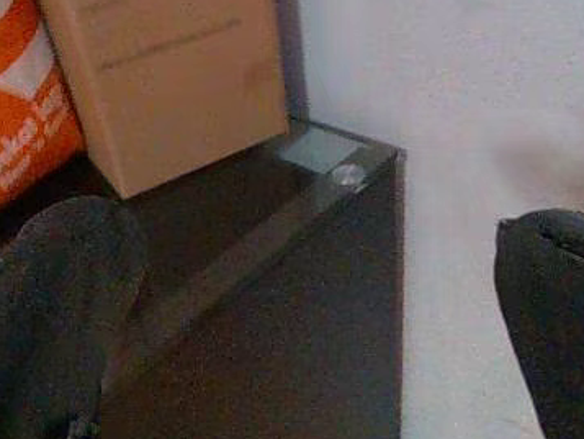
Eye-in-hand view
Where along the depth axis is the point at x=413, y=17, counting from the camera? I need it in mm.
530 mm.
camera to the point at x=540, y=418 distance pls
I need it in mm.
93 mm.
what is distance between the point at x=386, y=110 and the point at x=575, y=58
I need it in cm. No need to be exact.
17 cm.
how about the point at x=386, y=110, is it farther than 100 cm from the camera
No.
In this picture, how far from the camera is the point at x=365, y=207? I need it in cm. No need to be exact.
58 cm.
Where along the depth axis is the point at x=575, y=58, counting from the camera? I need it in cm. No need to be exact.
47 cm.
